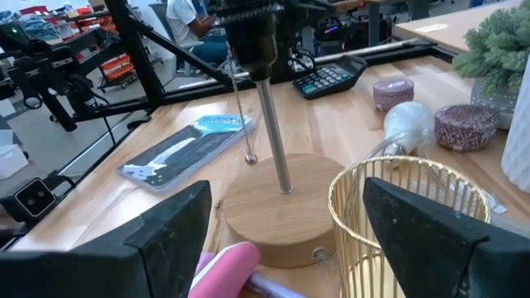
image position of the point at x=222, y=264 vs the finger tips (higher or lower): lower
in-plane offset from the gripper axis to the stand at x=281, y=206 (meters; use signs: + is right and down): (0.006, 0.089)
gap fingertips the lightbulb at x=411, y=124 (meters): 0.265
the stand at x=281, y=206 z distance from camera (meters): 0.261
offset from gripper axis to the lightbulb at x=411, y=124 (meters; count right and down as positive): (0.161, 0.029)
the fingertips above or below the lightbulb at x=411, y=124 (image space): below
